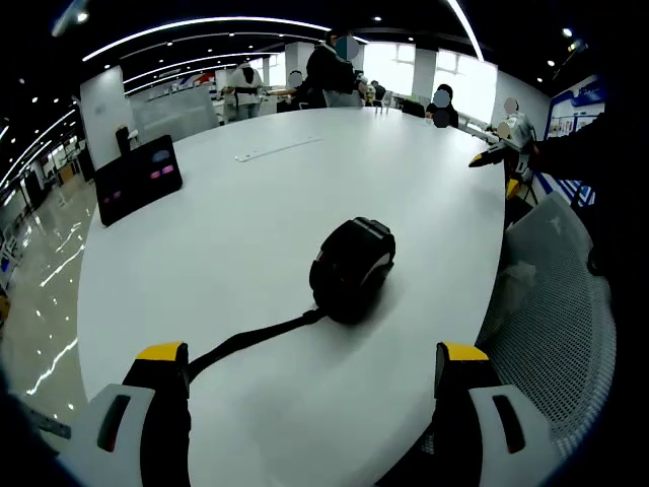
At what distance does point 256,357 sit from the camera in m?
0.174

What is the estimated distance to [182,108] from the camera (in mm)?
798

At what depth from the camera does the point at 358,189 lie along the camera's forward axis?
1.324ft

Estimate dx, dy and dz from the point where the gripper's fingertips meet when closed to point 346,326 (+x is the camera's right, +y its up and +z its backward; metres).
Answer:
(0.024, -0.021, -0.087)

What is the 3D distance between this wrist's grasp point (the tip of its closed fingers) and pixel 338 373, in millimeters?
77

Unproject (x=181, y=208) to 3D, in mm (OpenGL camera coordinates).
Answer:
(-267, 73, -351)

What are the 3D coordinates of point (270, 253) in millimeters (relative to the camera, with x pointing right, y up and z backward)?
(-62, -9, -273)

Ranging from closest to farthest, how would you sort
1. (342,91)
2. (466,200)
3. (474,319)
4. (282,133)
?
(474,319), (466,200), (282,133), (342,91)

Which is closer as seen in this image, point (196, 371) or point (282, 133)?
point (196, 371)

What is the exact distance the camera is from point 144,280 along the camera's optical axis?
22.5 centimetres

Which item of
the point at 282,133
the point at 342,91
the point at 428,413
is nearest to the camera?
the point at 428,413

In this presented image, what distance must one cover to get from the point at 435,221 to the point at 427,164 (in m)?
0.320

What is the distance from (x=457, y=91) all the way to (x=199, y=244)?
6005 mm

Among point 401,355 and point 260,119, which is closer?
point 401,355

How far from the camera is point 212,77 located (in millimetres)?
4078

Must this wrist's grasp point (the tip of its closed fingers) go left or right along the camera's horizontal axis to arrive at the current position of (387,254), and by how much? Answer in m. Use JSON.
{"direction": "right", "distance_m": 0.056}

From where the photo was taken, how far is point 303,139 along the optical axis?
66.1cm

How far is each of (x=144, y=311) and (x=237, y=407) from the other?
17.0cm

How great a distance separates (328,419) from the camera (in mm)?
138

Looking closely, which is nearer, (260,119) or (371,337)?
(371,337)

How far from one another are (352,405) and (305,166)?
1.535 feet

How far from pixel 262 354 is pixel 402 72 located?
662.9cm

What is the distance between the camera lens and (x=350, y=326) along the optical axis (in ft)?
0.666

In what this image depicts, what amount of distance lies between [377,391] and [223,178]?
486mm

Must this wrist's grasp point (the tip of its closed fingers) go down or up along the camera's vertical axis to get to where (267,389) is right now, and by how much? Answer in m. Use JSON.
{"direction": "down", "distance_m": 0.066}

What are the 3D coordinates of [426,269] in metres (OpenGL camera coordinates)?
(0.145, -0.031, -0.261)

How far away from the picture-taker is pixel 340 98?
135.0cm
